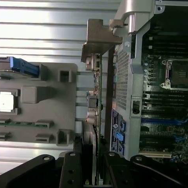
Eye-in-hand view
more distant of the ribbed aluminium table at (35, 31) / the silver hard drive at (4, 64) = ribbed aluminium table
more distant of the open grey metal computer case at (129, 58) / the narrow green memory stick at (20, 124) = narrow green memory stick
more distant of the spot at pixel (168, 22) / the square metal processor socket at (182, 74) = square metal processor socket at (182, 74)
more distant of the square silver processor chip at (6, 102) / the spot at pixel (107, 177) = square silver processor chip at (6, 102)
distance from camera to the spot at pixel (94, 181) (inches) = 4.8
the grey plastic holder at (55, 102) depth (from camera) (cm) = 38.9
